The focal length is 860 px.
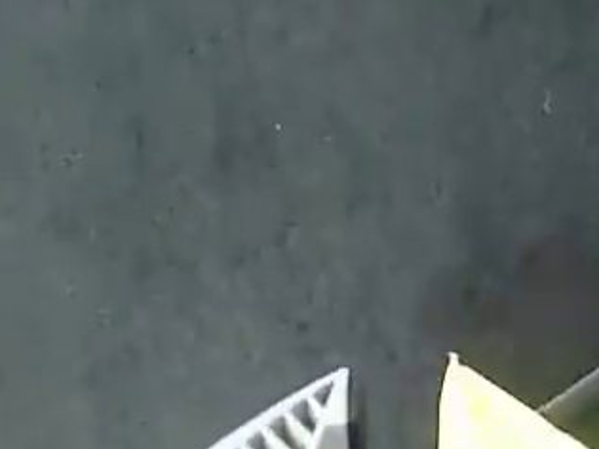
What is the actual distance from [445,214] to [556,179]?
1.9cm

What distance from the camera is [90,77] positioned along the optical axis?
0.16 meters

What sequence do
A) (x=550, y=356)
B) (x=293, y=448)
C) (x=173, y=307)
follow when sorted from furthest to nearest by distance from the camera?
(x=173, y=307) → (x=550, y=356) → (x=293, y=448)

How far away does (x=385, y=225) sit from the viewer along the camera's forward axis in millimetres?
146

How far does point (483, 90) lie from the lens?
14.1 cm

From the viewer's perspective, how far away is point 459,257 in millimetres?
142

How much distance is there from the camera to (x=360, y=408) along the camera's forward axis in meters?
0.15

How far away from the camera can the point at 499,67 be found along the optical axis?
14.1 cm

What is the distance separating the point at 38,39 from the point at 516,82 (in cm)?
8.7

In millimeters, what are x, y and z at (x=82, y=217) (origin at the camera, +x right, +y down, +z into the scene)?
(-39, -1, 163)

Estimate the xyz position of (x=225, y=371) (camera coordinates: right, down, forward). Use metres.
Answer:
(-0.013, 0.026, 0.154)

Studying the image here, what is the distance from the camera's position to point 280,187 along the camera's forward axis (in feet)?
0.50

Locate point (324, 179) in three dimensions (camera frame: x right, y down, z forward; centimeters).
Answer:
(0.4, -0.8, 14.9)

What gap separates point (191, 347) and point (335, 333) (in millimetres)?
27

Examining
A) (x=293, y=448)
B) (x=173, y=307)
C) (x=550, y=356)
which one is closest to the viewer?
(x=293, y=448)

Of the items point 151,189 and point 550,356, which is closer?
point 550,356

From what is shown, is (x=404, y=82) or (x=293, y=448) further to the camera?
(x=404, y=82)

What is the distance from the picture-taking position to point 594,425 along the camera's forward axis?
134mm

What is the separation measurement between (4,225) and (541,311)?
0.10m

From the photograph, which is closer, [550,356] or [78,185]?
[550,356]

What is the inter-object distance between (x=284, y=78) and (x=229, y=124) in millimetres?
13

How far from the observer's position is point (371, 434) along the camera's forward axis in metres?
0.14
